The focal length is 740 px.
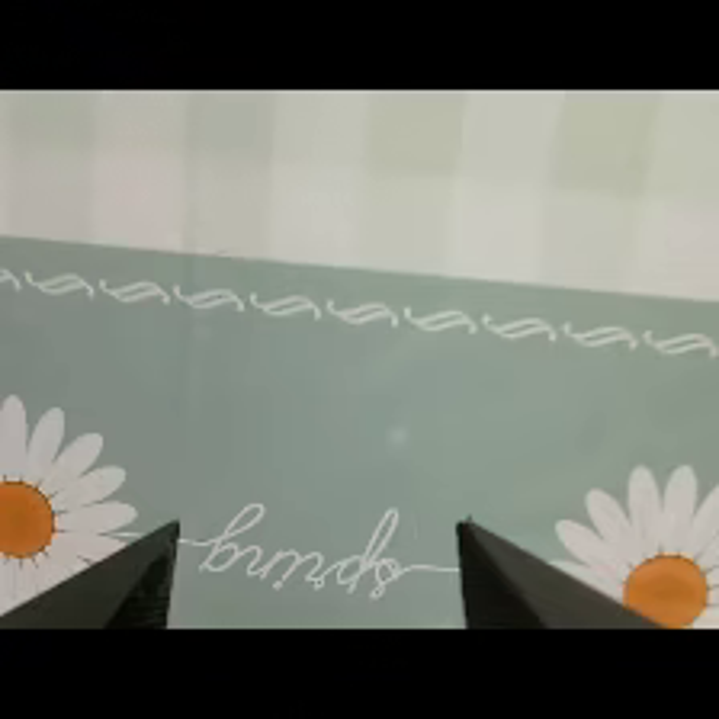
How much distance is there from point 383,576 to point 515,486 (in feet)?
0.26

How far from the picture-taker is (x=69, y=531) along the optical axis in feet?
1.24

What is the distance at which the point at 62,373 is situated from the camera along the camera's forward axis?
0.36 metres

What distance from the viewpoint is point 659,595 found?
1.170 ft

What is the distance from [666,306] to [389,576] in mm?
181

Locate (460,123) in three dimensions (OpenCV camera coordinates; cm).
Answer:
(6.5, -12.0, 32.0)

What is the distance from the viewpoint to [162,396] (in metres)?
0.36

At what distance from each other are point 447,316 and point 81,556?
221 mm

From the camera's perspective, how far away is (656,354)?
13.22 inches

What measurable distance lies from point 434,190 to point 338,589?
0.650ft

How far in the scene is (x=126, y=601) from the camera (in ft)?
0.51

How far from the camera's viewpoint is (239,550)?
14.64 inches

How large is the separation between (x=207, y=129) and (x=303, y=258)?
0.07 m

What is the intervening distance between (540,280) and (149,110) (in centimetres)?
19.1

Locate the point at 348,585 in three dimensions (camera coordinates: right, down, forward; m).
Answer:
(0.018, 0.094, 0.371)

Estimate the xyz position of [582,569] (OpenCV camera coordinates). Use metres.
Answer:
(0.131, 0.083, 0.358)

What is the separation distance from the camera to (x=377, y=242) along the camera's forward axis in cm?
33.4

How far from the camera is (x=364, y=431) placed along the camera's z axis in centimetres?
35.4

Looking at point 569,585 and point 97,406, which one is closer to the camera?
point 569,585

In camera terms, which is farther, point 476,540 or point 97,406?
point 97,406
